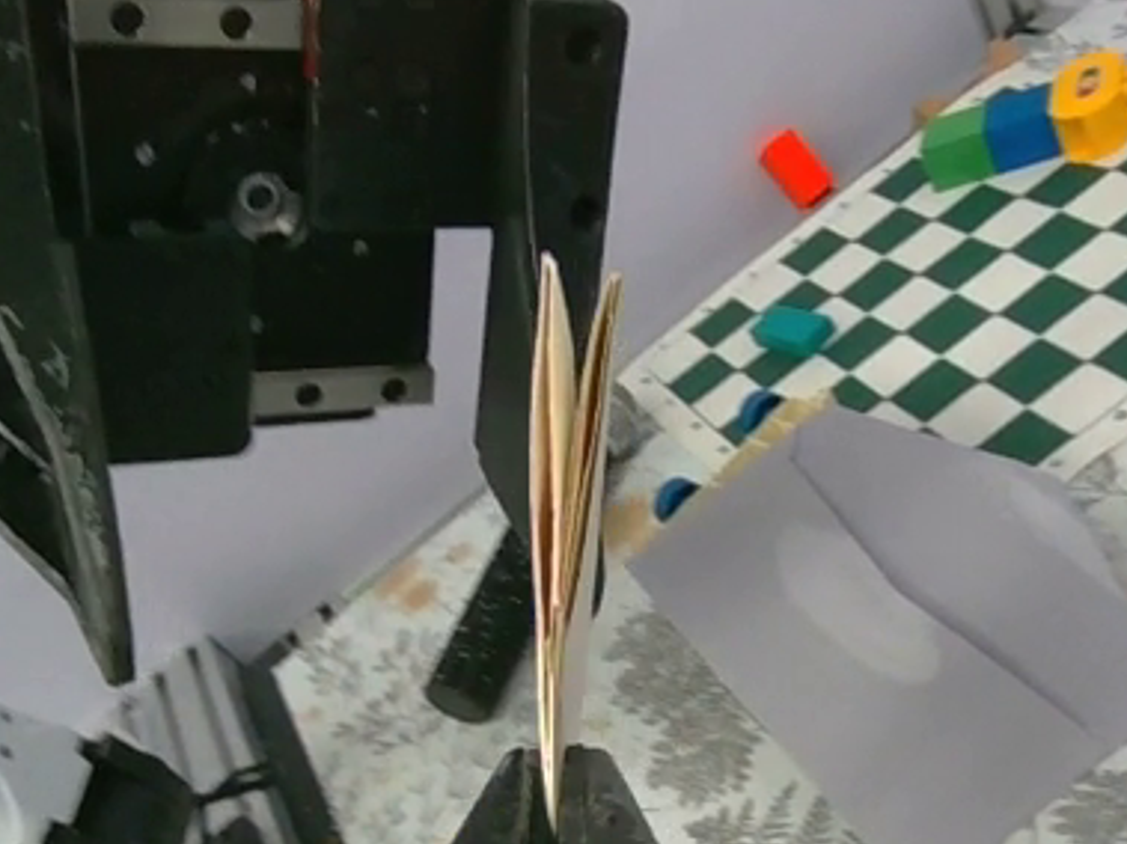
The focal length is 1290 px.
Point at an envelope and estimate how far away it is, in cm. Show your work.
Pixel: (881, 583)
Endpoints: (776, 738), (1061, 491)
Apparent size = sqrt((1061 - 776)^2 + (738 - 491)^2) = 377 px
True size: about 16.3 cm
Distance = focal length * true size / apparent size = 1290 * 16.3 / 377 = 55.8 cm
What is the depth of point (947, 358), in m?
0.685
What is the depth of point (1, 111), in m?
0.215
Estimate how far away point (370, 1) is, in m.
0.245
